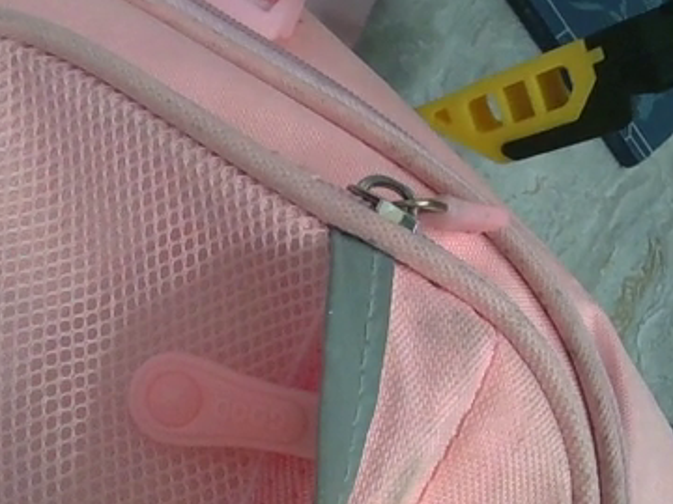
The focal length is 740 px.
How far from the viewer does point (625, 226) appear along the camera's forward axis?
340mm

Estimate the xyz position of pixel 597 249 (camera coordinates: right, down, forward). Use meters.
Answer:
(0.115, -0.001, 0.331)

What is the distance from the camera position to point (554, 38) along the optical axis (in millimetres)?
332

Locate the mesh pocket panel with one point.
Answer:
[17,299]

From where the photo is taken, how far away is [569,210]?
329mm

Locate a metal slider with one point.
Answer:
(393, 206)

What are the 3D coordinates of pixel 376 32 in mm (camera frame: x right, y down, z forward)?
(16, -89, 309)

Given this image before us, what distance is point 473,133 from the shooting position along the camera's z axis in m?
0.20

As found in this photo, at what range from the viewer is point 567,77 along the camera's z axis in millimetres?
193

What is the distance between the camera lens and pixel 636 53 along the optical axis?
182 mm

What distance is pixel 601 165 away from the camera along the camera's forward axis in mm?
341

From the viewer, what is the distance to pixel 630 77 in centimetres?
18.3
